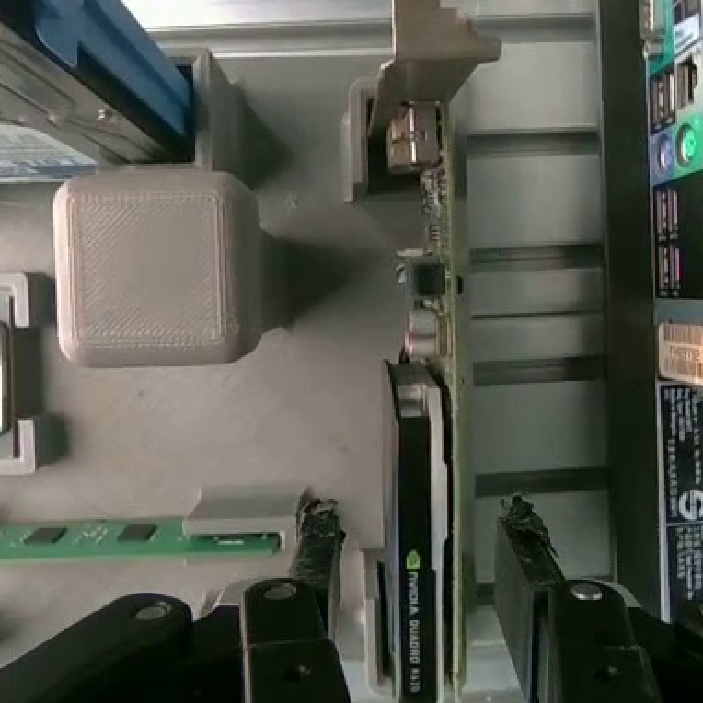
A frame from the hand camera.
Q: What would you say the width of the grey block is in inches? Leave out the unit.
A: 1.2
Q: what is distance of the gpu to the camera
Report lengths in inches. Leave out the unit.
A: 6.8
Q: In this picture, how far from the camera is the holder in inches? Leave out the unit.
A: 9.1
